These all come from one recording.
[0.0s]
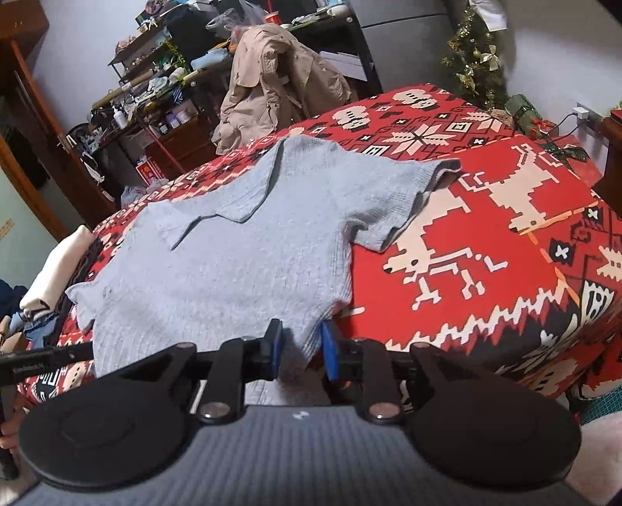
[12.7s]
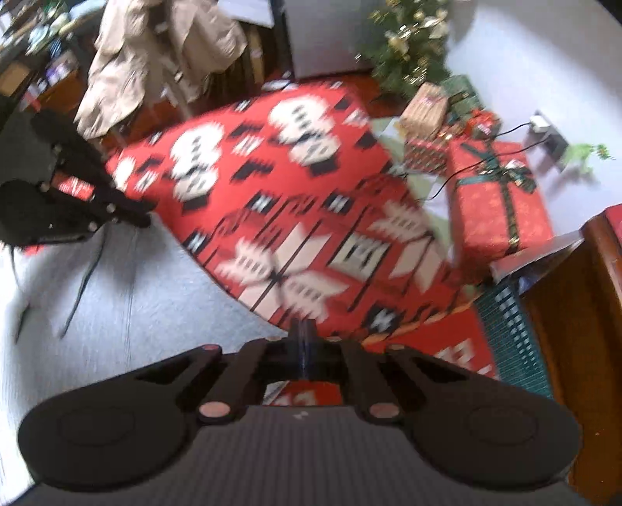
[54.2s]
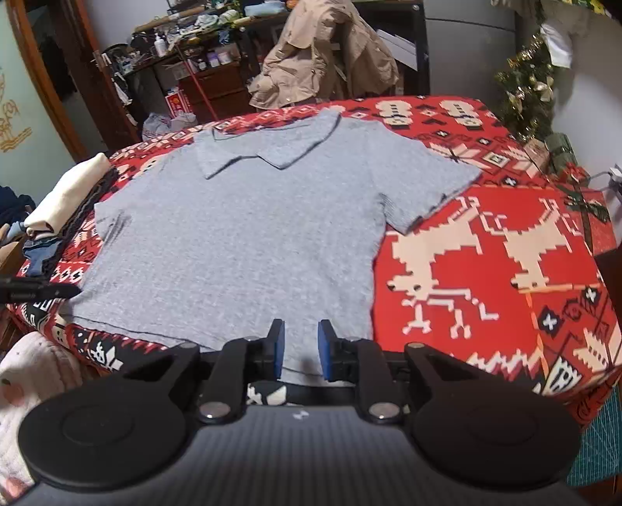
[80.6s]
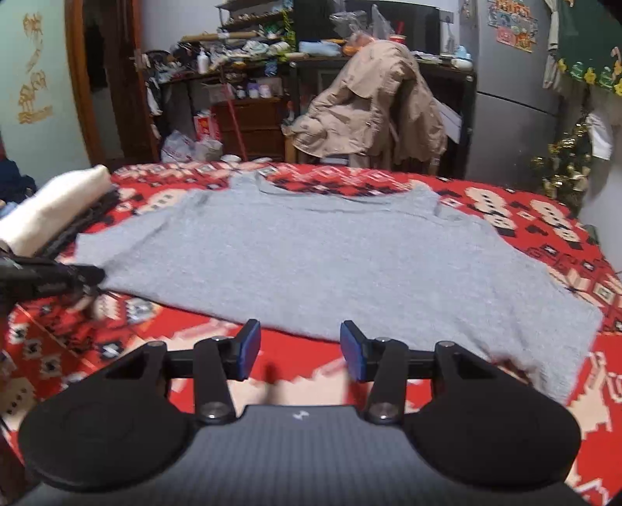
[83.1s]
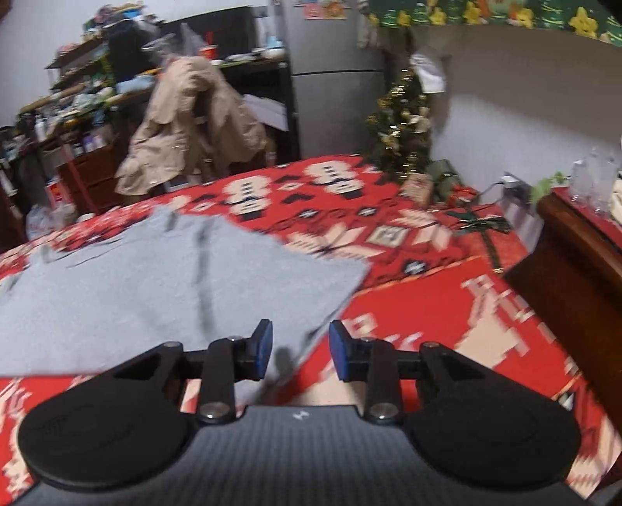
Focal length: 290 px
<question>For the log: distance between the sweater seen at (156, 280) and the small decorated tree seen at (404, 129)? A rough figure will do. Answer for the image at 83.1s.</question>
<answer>127 centimetres</answer>
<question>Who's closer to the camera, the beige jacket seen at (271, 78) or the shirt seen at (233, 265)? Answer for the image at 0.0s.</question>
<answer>the shirt</answer>
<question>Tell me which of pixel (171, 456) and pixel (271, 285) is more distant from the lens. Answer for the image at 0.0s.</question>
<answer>pixel (271, 285)</answer>
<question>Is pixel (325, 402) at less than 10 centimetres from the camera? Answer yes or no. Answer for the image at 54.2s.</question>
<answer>no</answer>
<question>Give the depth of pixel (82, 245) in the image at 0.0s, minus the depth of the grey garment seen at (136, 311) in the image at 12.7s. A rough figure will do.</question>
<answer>27 centimetres</answer>
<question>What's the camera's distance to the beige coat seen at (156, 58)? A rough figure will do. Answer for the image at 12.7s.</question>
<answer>61 centimetres</answer>
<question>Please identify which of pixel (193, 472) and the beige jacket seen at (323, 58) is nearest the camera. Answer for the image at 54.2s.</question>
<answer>pixel (193, 472)</answer>
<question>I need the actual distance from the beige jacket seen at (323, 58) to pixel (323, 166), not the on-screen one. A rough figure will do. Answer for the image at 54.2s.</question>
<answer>75 centimetres</answer>
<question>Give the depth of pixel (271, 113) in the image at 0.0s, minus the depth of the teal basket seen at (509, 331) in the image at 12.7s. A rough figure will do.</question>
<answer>55 centimetres</answer>
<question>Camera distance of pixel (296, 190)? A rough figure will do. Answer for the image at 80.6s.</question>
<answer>42 centimetres</answer>
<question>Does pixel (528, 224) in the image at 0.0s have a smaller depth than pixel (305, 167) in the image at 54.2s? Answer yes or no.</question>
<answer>yes</answer>
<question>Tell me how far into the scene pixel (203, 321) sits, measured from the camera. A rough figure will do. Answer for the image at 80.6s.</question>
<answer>23 centimetres</answer>
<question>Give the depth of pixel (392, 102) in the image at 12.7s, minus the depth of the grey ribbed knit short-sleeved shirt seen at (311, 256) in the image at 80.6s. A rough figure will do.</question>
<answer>83 centimetres</answer>
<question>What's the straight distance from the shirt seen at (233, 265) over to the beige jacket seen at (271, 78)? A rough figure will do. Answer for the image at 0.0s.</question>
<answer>87 centimetres</answer>
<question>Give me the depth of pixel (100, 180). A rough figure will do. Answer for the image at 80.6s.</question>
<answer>37 centimetres</answer>
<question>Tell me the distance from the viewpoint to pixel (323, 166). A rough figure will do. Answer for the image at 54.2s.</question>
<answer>37 centimetres</answer>
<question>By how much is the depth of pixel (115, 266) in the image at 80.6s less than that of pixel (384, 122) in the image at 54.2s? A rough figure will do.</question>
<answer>17 centimetres</answer>
